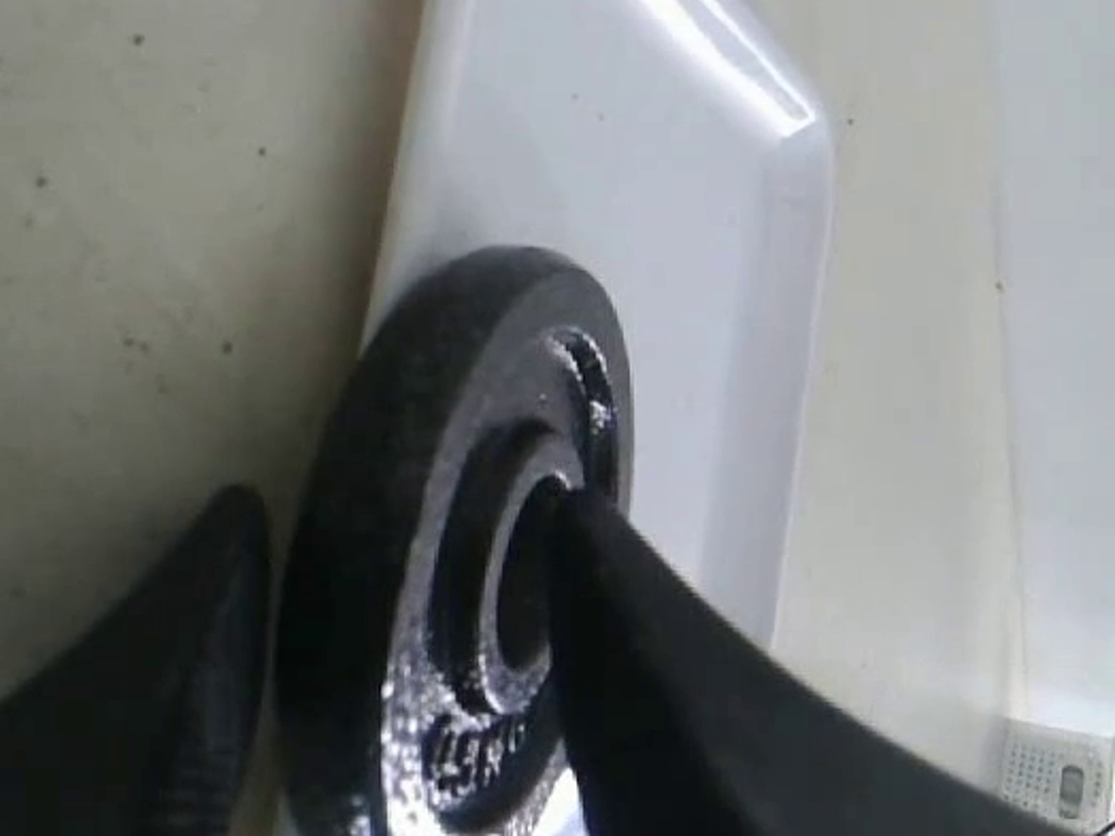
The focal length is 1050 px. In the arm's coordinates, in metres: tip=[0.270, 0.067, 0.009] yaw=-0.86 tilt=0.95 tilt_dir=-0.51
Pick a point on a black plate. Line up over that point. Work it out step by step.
Black plate: at (435, 645)
Going straight down, the gripper lands at: (409, 554)
Error right in the picture ≈ 0.009 m
Error up in the picture ≈ -0.014 m
Picture right, in the arm's axes = (cos(yaw), sin(yaw)) = (cos(-0.86), sin(-0.86)) = (0.652, -0.758)
Picture up, in the arm's axes = (-sin(yaw), cos(yaw)) = (0.758, 0.652)
Move = error right × picture right + error up × picture up = 0.009 × (0.652, -0.758) + (-0.014) × (0.758, 0.652) = (-0.005, -0.016) m
Target = tip + move = (0.270, 0.067) + (-0.005, -0.016) = (0.265, 0.051) m
Length of the move = √((-0.005)² + (-0.016)²) = 0.017 m
Lined up already (within 0.02 m)? 0.017 < 0.02, so yes
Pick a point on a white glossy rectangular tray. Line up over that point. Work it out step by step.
White glossy rectangular tray: at (647, 175)
Going straight down, the gripper lands at: (409, 554)
Error right in the picture ≈ 0.118 m
Error up in the picture ≈ 0.048 m
Picture right, in the arm's axes = (cos(yaw), sin(yaw)) = (cos(-0.86), sin(-0.86)) = (0.652, -0.758)
Picture up, in the arm's axes = (-sin(yaw), cos(yaw)) = (0.758, 0.652)
Move = error right × picture right + error up × picture up = 0.118 × (0.652, -0.758) + 0.048 × (0.758, 0.652) = (0.113, -0.058) m
Target = tip + move = (0.270, 0.067) + (0.113, -0.058) = (0.383, 0.009) m
Length of the move = √(0.113² + (-0.058)²) = 0.127 m
Lined up already (within 0.02 m)? 0.127 ≥ 0.02, so no
